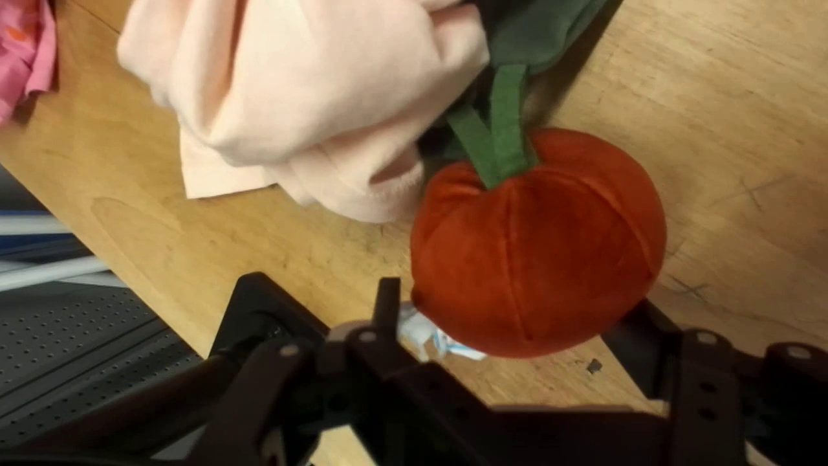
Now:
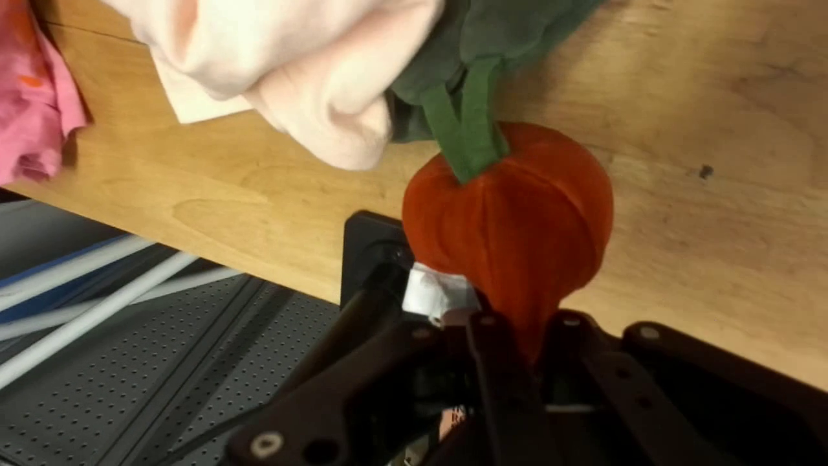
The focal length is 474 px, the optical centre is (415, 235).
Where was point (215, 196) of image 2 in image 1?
[134, 203]
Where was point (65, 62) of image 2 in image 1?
[55, 29]
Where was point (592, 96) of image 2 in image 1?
hidden
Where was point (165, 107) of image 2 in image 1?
[123, 103]
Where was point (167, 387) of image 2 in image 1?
[45, 380]
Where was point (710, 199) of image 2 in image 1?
[593, 398]
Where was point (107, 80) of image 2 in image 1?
[84, 59]
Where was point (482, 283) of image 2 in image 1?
moved
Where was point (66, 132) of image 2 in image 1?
[27, 91]
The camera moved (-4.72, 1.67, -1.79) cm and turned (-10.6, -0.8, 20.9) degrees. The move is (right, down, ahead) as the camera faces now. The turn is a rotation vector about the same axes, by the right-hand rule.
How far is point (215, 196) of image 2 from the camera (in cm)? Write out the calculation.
Match in image 1: (134, 203)
Lens distortion: small
With the camera's turn undone = (134, 203) rotated by (10.6, 0.8, -20.9) degrees = (131, 218)
Disparity in x = 131 - 215 = -84 px
Pixels from centre = 131 - 415 = -284 px
Depth = (focal length * move right - pixels from centre * move ahead) / disparity = (474 * (-4.72) - (-284) * (-1.79)) / (-84) = (-2237.28 - 508.36) / (-84) = -2745.64 / (-84) = 32.7 cm
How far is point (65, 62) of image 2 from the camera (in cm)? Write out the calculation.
Match in image 1: (55, 29)
Lens distortion: small
With the camera's turn undone = (55, 29) rotated by (10.6, 0.8, -20.9) degrees = (-30, 78)
Disparity in x = -30 - 65 = -95 px
Pixels from centre = -30 - 415 = -445 px
Depth = (focal length * move right - pixels from centre * move ahead) / disparity = (474 * (-4.72) - (-445) * (-1.79)) / (-95) = (-2237.28 - 796.55) / (-95) = -3033.83 / (-95) = 31.9 cm
